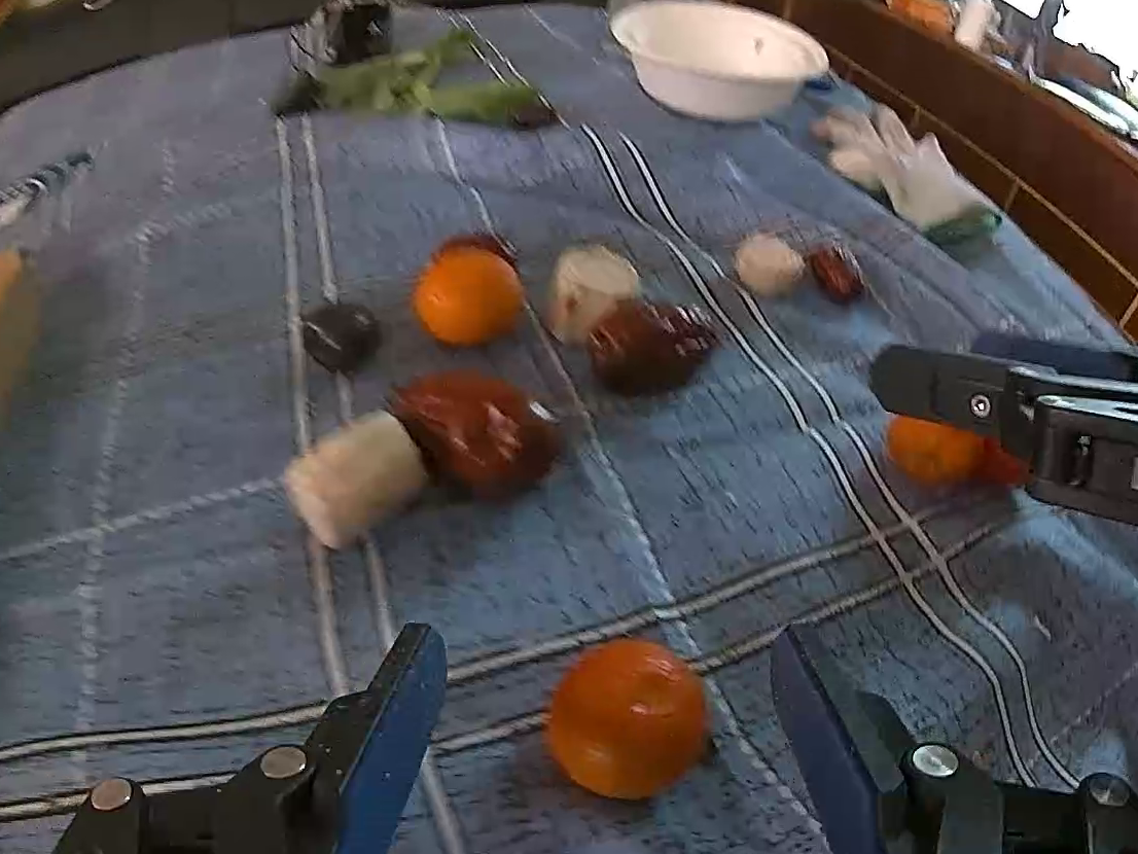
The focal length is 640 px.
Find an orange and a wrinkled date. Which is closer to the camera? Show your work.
Orange: pixel (626, 716), depth ~ 11.1 cm
Wrinkled date: pixel (643, 349), depth ~ 19.1 cm
Comparison: 11.1 < 19.1
Closer to the camera: orange
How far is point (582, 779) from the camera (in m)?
0.115
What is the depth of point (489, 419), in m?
0.154
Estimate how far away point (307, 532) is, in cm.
15.2
